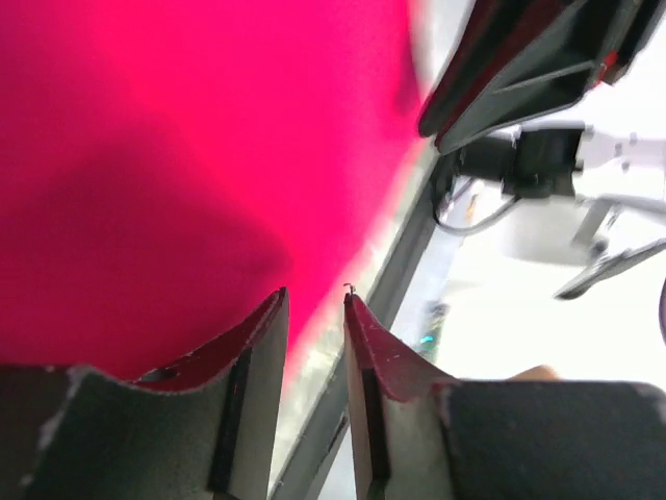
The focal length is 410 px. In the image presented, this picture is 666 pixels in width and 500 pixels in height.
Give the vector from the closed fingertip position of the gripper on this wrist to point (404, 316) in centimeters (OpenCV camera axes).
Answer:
(11.0, 7.3, 43.6)

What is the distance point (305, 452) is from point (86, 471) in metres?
0.321

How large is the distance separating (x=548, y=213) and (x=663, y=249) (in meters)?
0.319

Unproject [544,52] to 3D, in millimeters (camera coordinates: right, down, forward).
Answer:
(97, -91, 182)

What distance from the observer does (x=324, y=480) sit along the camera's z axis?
1.312 ft

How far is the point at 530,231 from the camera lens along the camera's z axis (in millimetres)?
1142

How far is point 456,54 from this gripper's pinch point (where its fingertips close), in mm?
134

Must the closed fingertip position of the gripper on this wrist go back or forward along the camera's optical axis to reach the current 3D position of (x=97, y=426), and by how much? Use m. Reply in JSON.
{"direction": "back", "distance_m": 0.112}

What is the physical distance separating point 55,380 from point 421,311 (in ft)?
2.463

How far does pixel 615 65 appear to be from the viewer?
19.4 cm

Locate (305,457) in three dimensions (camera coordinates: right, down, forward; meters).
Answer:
(-0.021, 0.166, 0.327)

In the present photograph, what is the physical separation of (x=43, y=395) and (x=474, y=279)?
4.320 feet

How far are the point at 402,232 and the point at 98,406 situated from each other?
398 mm

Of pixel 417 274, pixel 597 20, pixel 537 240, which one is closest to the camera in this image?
pixel 597 20

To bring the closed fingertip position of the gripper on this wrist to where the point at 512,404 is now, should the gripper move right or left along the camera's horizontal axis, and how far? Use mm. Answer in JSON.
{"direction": "right", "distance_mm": 20}

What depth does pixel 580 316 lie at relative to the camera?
1051 mm

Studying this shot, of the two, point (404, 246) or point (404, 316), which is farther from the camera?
point (404, 316)

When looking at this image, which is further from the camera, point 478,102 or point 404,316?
point 404,316

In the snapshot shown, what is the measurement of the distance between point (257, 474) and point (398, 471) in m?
0.057

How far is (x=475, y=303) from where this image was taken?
121.5 centimetres

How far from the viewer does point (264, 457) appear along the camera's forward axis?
4.10 inches

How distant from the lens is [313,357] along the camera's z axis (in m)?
0.285

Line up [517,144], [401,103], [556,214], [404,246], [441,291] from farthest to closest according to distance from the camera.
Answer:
[556,214], [441,291], [517,144], [404,246], [401,103]

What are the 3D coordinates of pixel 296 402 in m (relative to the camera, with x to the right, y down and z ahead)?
(-0.024, 0.103, 0.279)

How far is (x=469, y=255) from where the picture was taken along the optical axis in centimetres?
131.6

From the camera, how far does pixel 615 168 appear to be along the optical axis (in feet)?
1.382

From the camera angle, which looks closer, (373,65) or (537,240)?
(373,65)
